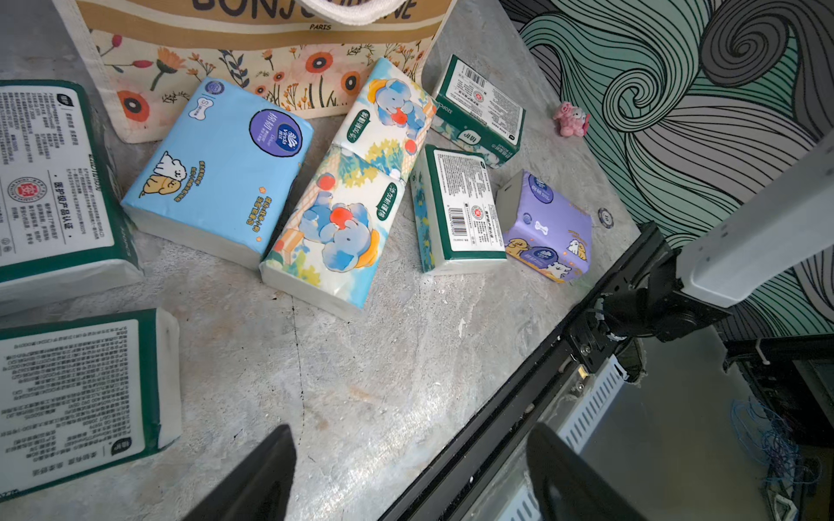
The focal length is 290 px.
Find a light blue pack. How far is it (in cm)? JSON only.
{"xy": [221, 167], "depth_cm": 24.5}
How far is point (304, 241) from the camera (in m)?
0.255
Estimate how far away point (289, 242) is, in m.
0.250
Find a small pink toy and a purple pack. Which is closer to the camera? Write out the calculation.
Small pink toy: at (571, 117), depth ≈ 56.5 cm
Purple pack: at (547, 225), depth ≈ 39.4 cm
Comparison: 39.4 < 56.5
Closer: purple pack
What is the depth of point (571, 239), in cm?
40.7
